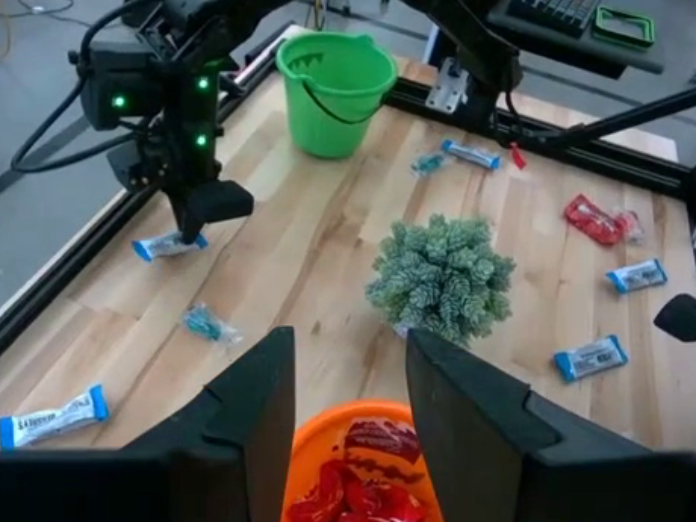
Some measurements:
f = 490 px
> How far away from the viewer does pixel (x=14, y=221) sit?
Pixel (x=14, y=221) appears at a camera distance of 158.9cm.
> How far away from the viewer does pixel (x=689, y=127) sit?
Pixel (x=689, y=127) appears at a camera distance of 239.3cm.
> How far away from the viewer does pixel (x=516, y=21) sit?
Pixel (x=516, y=21) appears at a camera distance of 100.5cm.
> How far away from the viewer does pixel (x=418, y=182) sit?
Pixel (x=418, y=182) appears at a camera distance of 74.3cm.
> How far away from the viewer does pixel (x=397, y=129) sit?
Pixel (x=397, y=129) appears at a camera distance of 82.3cm.
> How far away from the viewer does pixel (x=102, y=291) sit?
Pixel (x=102, y=291) appears at a camera distance of 53.0cm.
